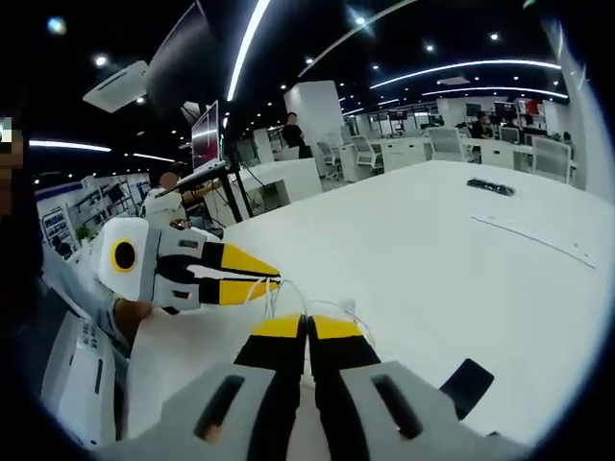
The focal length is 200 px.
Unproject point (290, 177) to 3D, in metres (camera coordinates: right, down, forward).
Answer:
(-0.167, -0.541, 2.078)

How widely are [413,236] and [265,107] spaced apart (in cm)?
613.0

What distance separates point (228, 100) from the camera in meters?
3.94

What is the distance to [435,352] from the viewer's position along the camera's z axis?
123mm

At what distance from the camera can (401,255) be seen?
0.26 meters

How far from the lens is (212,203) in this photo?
6.032ft

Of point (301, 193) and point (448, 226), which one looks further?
point (301, 193)

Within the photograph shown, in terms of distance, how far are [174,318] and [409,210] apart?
1.545 feet

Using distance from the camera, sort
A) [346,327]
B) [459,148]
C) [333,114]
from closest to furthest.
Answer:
1. [346,327]
2. [459,148]
3. [333,114]

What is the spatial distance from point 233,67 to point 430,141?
3371 millimetres

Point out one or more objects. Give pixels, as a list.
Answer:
- earphone cable (325, 302)
- black Velcro strap (468, 384)

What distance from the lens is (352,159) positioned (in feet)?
11.66

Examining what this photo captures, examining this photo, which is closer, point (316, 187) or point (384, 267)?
point (384, 267)

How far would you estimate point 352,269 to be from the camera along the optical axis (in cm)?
26.6

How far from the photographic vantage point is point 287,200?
218.6cm

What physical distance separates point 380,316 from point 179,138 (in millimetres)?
6458

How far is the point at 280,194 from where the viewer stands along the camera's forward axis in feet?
7.64

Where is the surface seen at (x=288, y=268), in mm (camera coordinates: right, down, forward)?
(-27, 61, 305)
